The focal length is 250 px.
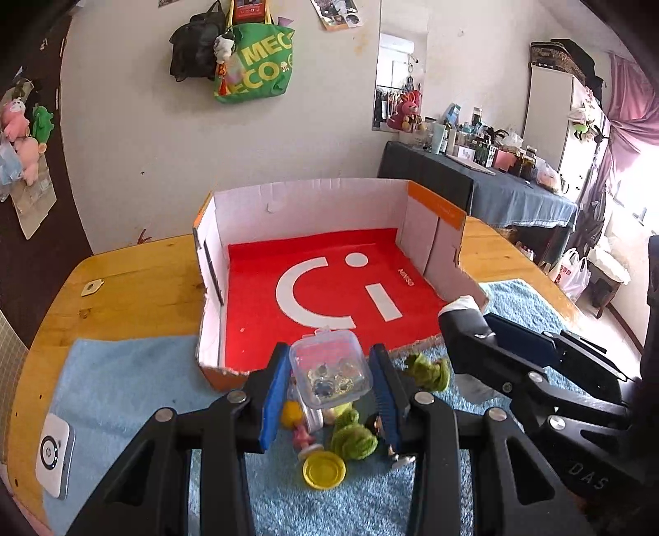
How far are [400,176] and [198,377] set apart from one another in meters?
1.224

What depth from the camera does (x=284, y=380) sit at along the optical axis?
0.325 feet

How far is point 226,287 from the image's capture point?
30.1cm

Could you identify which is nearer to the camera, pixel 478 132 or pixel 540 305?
pixel 540 305

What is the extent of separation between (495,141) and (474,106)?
10.49 inches

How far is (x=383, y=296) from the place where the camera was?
298 mm

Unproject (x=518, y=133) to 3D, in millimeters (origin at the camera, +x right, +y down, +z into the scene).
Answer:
(1421, -1145, 1237)

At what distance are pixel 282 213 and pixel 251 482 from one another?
12.05 inches

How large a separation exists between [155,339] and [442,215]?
36.4cm

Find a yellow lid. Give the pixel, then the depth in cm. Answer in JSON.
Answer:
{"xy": [324, 469], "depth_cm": 14.8}

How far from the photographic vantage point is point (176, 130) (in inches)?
34.27

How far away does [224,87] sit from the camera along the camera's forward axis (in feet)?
2.395

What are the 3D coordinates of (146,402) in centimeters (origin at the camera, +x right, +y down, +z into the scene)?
(-17.4, 11.0, 17.4)

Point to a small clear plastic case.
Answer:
(328, 367)

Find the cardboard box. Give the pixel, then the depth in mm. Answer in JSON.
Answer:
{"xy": [330, 264], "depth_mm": 347}

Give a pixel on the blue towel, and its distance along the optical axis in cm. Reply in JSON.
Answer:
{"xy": [124, 379], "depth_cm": 18.6}

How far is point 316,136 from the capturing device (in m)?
1.111

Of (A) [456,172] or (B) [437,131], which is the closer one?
(A) [456,172]

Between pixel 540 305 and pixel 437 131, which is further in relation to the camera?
pixel 437 131

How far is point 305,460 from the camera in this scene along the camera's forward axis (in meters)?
0.152

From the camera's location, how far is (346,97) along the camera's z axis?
1002mm
